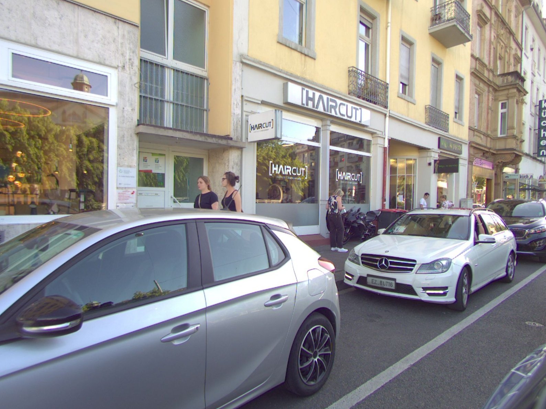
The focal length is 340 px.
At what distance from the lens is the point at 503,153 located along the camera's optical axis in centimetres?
2204

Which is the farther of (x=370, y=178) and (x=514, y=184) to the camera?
(x=514, y=184)

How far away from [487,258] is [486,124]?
18170 millimetres

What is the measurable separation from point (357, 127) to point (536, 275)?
624cm

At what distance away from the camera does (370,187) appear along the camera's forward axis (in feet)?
40.8

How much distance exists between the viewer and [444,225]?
7.86 meters

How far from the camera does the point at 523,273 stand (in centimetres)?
770

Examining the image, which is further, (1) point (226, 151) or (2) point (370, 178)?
(2) point (370, 178)

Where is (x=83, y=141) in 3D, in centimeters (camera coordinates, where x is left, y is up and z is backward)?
(434, 138, -749)

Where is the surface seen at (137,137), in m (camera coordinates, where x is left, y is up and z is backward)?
(2.50, 1.19, -6.09)

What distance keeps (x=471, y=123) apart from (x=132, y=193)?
1876 centimetres

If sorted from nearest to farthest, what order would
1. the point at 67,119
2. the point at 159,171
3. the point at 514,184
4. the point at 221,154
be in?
the point at 159,171, the point at 221,154, the point at 67,119, the point at 514,184

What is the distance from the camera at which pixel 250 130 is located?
25.9 feet

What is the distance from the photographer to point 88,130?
722 cm

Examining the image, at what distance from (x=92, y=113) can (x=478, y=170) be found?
20.0 meters

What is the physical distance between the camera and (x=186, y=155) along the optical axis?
25.7ft

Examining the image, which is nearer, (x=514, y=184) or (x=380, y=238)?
(x=380, y=238)

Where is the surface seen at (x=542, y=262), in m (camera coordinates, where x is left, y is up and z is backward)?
(-6.78, -1.42, -9.16)

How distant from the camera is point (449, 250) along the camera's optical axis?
5.10m

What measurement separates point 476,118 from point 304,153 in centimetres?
1392

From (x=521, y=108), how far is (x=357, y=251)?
23.2 meters

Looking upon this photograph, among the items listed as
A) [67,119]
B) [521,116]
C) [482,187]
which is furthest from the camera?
[521,116]

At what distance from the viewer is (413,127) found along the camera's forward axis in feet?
46.4
